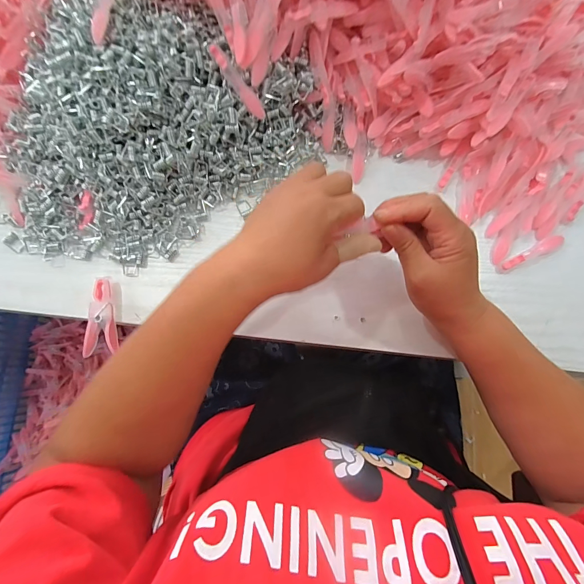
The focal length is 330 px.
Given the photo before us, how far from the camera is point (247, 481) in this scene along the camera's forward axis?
231mm

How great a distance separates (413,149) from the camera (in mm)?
375

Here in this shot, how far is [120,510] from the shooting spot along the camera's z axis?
0.201m

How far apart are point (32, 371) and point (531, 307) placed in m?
0.978

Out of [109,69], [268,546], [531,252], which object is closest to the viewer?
[268,546]

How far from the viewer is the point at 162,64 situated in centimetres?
31.9

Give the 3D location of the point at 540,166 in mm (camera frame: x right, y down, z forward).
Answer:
(264, -134, 353)

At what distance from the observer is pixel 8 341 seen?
737 millimetres

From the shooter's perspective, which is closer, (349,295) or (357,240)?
(357,240)

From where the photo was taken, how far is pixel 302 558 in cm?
19.5

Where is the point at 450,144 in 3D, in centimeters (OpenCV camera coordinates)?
(17.7, -16.4, 37.1)

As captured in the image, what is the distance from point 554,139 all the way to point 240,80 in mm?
351

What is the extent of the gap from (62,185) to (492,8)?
18.63 inches

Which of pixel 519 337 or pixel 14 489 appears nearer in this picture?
pixel 14 489

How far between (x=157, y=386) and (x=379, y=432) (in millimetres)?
219

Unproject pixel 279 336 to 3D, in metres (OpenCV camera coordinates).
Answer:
(-0.013, 0.045, 0.337)

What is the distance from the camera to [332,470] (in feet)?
0.809

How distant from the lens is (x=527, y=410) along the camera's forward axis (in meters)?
0.279

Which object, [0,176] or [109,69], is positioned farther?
[0,176]

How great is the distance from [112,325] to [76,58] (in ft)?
0.844

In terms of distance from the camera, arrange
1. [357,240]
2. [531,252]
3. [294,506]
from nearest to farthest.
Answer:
1. [294,506]
2. [357,240]
3. [531,252]

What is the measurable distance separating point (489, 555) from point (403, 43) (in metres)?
0.428

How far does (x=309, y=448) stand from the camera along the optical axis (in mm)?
262
